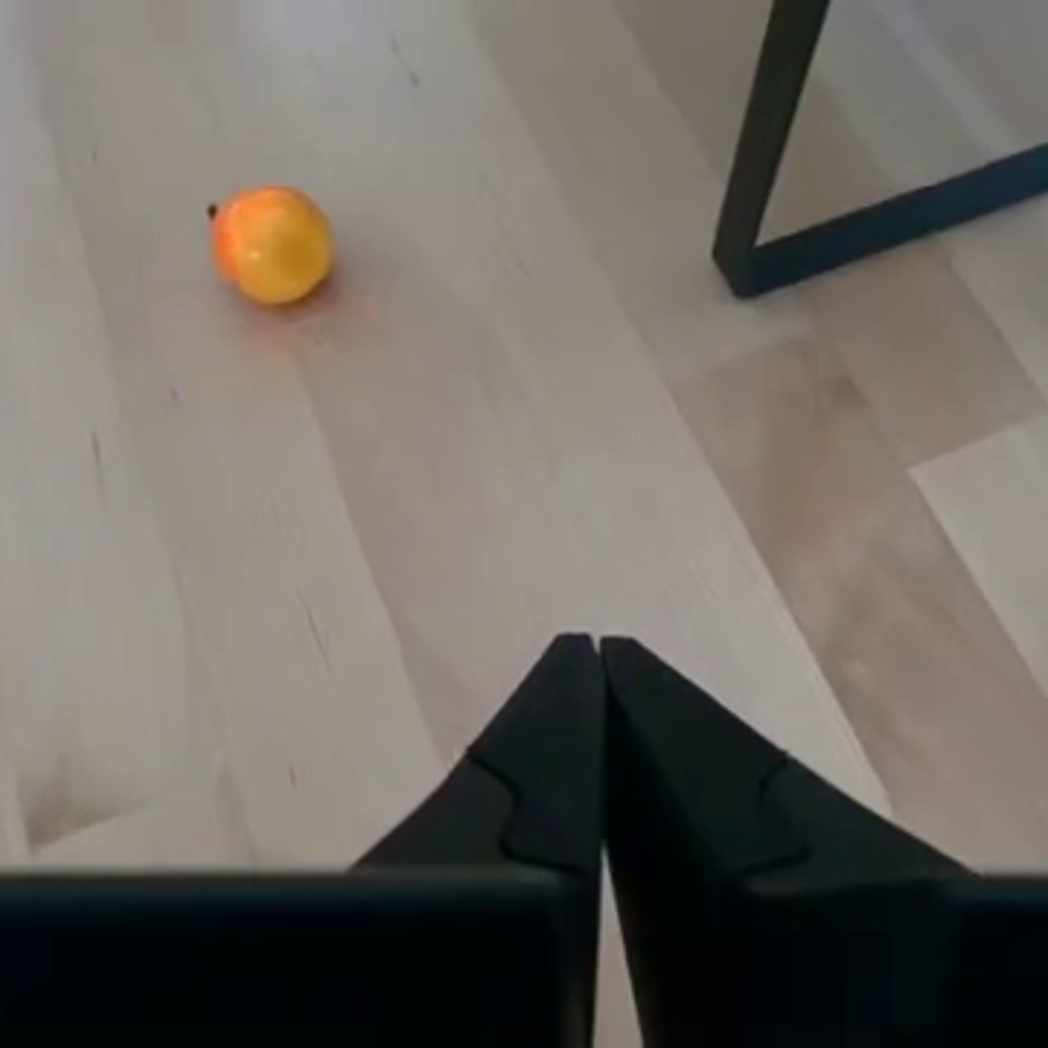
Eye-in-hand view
Question: Does the orange fruit at (269, 228) fit in 15 millimeters of space side to side?
Answer: nope

Question: Can you tell how far the orange fruit at (269, 228) is from the camera?
Answer: 249 millimeters

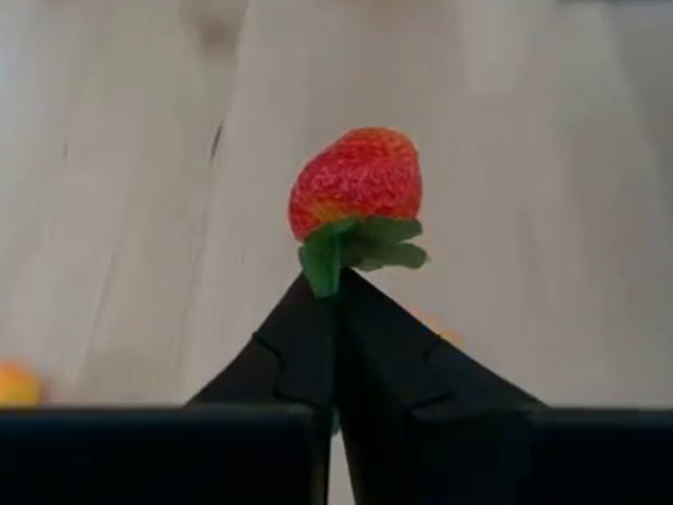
Question: Can you tell how far the larger strawberry at (357, 194) is from the camera?
Answer: 103 millimeters

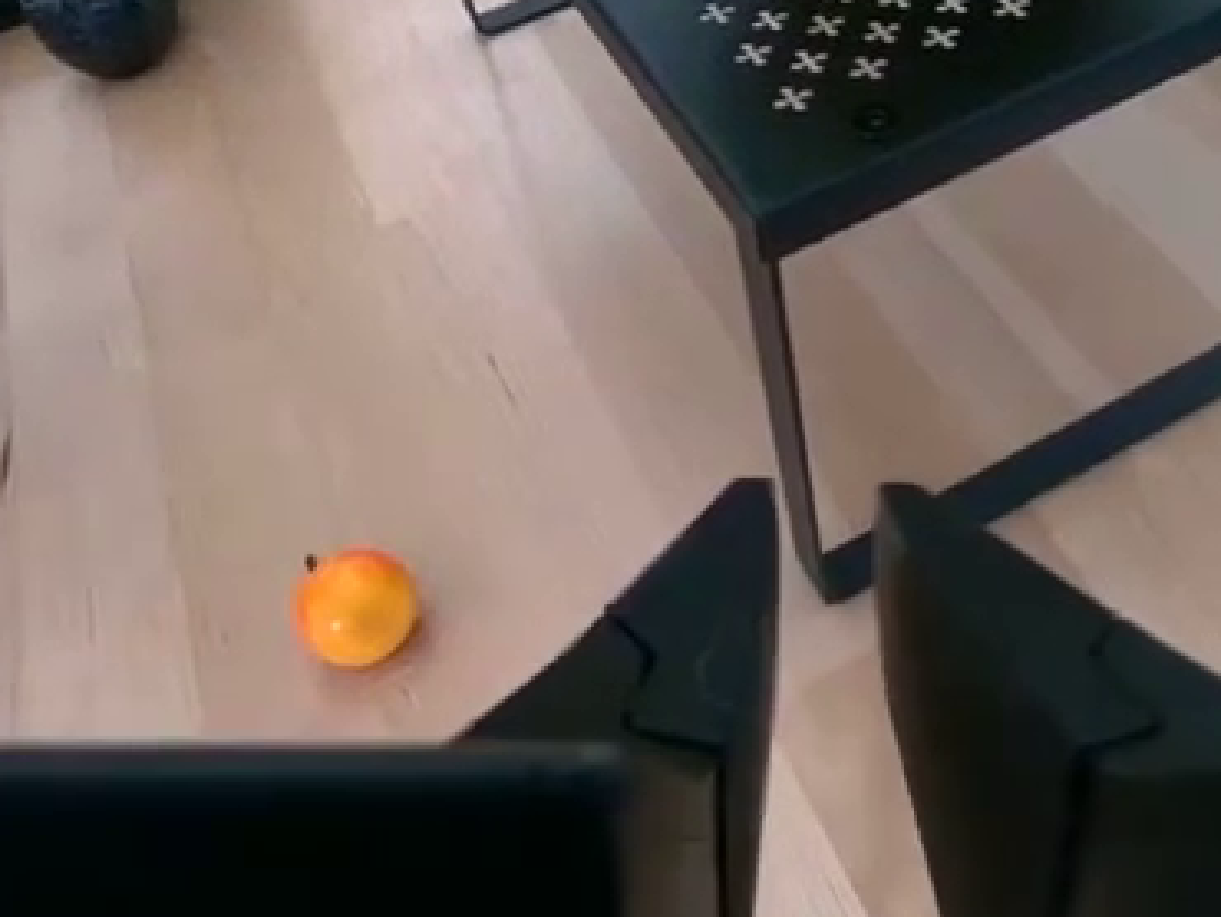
Question: Can you tell how far the orange-yellow fruit is from the camera?
Answer: 287 millimeters

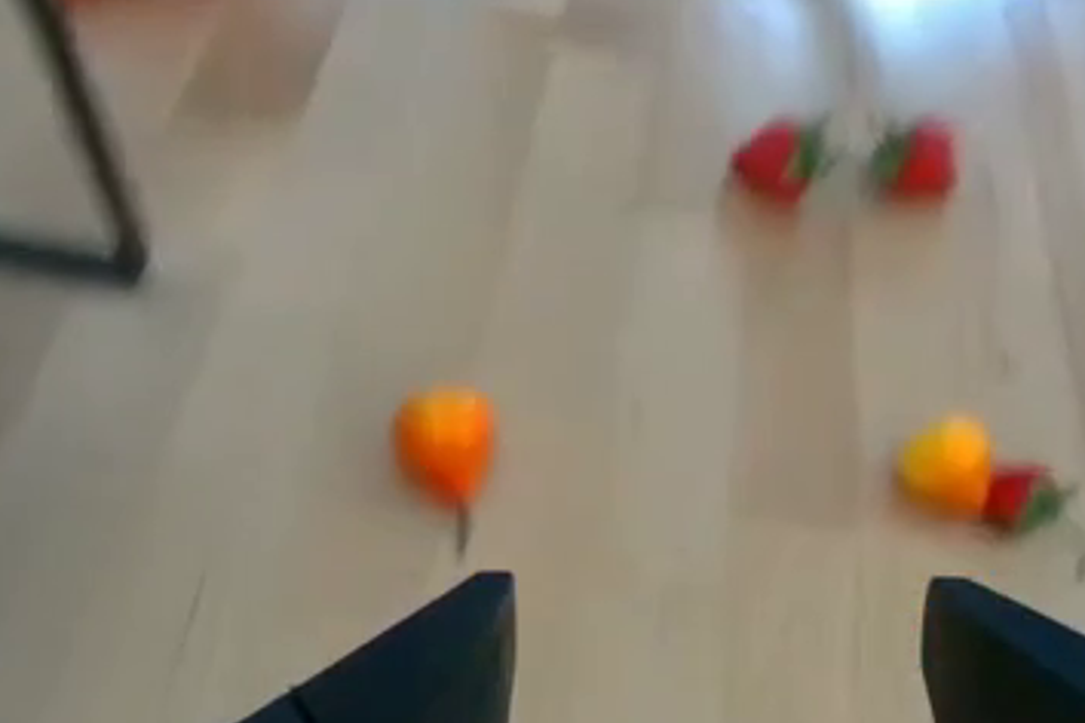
Question: Can you tell how far the small orange fruit at (442, 430) is from the camera?
Answer: 309 millimeters

